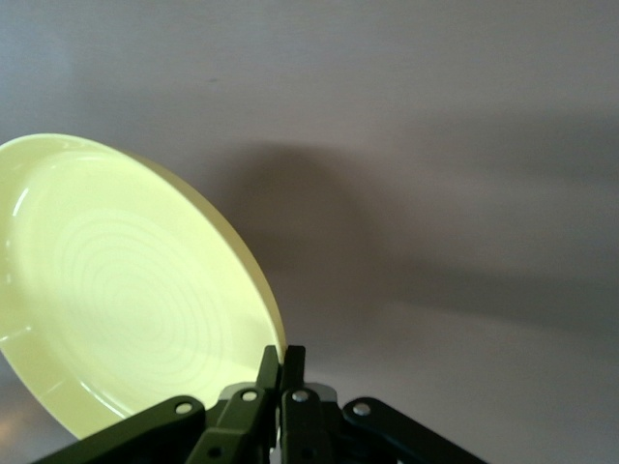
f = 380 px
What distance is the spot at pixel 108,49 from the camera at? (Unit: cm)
26.7 cm
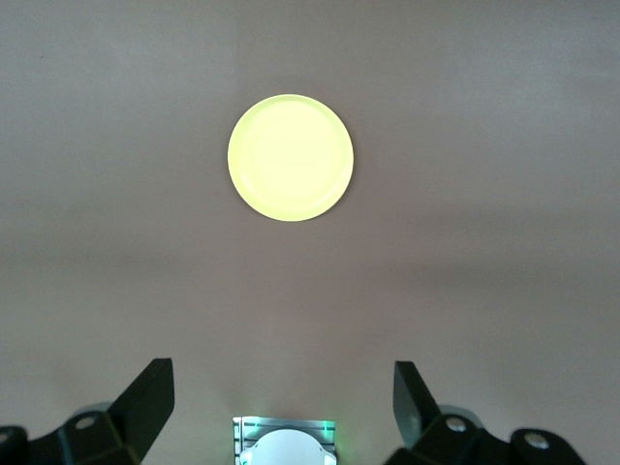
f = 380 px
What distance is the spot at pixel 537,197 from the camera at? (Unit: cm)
57.7 cm
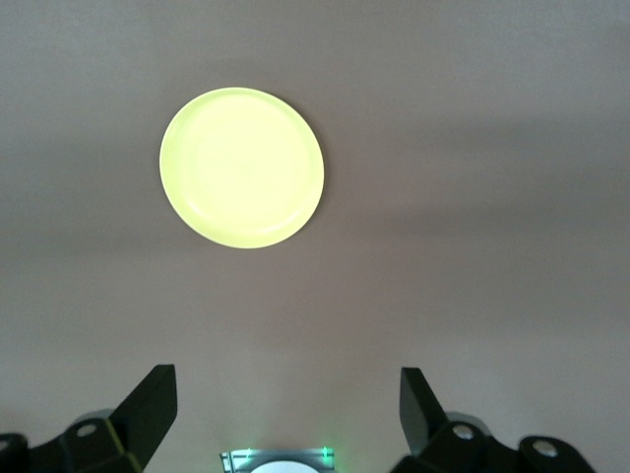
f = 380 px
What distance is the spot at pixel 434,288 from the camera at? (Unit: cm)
51.6 cm
